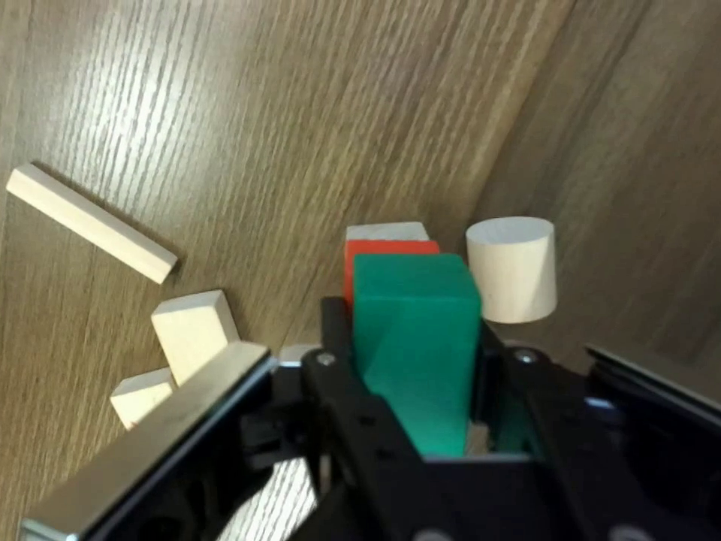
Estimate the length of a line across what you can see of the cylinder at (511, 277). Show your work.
True size ≈ 4.0 cm
Endpoints: (509, 217), (514, 322)
Size in the image = √((514 − 509)² + (322 − 217)²) = 105 px
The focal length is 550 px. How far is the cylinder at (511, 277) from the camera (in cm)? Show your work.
Distance from the camera = focal length × true size ÷ size in the image = 550 × 4.0 ÷ 105 = 21.0 cm
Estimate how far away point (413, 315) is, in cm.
13.6
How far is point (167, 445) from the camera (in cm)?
9.5
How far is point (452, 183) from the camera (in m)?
0.211
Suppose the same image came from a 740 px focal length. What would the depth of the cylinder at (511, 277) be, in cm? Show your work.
Distance from the camera = focal length × true size ÷ size in the image = 740 × 4.0 ÷ 105 = 28.2 cm
